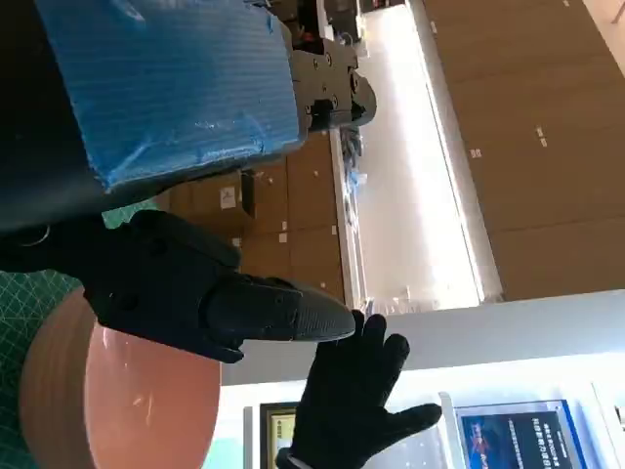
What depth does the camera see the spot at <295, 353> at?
1.04 m

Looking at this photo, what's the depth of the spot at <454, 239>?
2.00 m

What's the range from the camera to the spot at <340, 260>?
1.88 m

